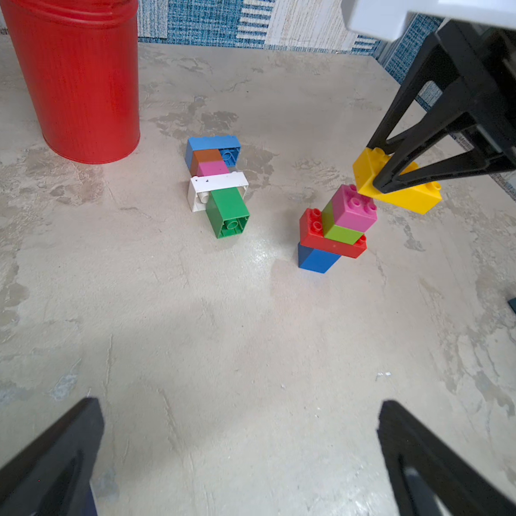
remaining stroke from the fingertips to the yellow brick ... 17 centimeters.
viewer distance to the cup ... 26 centimeters.
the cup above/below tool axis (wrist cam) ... Up by 10 centimeters.
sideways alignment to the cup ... Left by 15 centimeters.
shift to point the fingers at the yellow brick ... Right by 14 centimeters; up by 2 centimeters.
